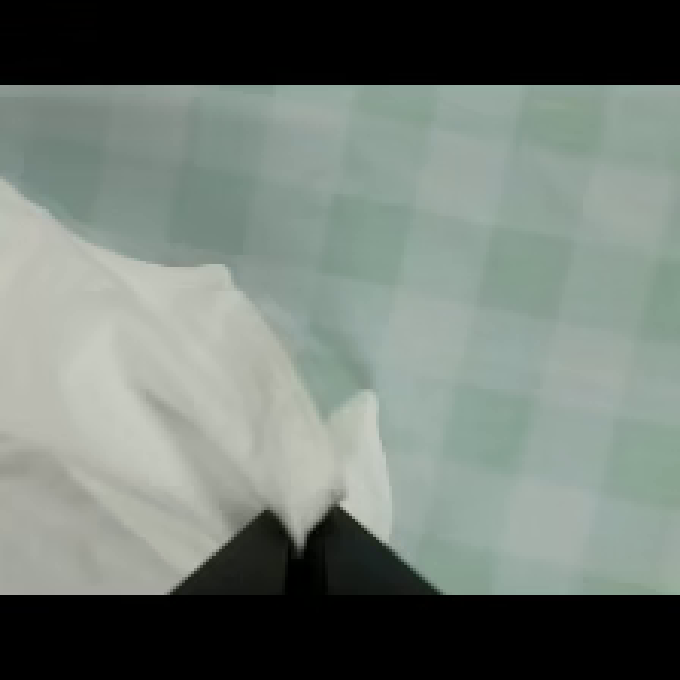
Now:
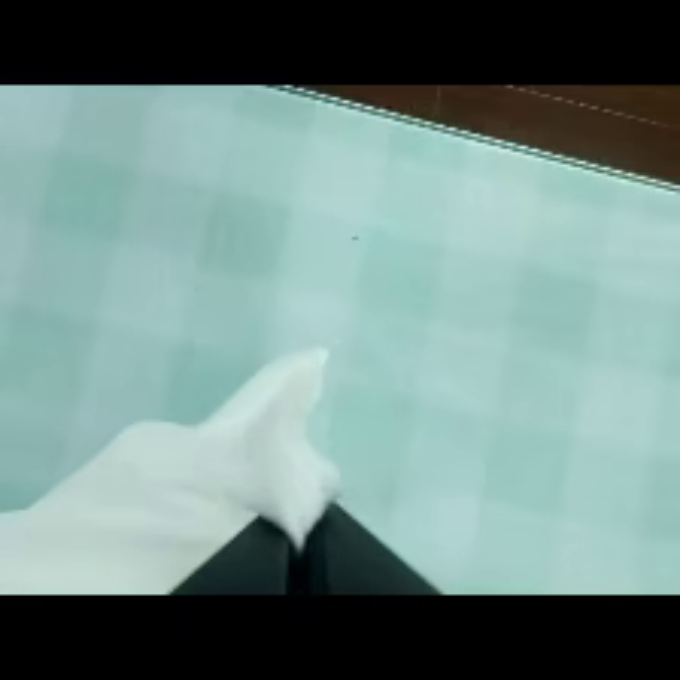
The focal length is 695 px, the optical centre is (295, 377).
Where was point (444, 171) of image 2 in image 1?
out of view
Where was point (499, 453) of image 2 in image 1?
[500, 266]
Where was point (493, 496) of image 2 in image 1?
[492, 308]
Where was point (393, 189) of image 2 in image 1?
out of view
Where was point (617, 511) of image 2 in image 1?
[623, 321]
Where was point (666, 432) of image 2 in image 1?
out of view
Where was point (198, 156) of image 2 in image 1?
out of view
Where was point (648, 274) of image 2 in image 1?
out of view
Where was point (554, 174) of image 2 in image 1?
out of view
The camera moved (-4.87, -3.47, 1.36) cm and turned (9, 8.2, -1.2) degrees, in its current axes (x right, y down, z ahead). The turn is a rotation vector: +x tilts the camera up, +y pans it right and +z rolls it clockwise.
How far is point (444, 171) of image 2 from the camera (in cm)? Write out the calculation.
Same point in image 1: out of view, so can't triangulate
Depth by eye ≈ 35.4 cm
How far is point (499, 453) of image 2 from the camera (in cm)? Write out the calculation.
Same point in image 1: (500, 266)
Lens distortion: small
Without the rotation = (500, 266) rotated by (-9, -8.2, 1.2) degrees = (395, 381)
Shift in x = 395 - 499 = -104 px
Pixels from centre = 395 - 295 = 100 px
Depth = (focal length * move right - pixels from centre * move ahead) / shift = (695 * (-4.87) - 100 * 1.36) / (-104) = (-3384.65 - 136) / (-104) = -3520.65 / (-104) = 33.9 cm
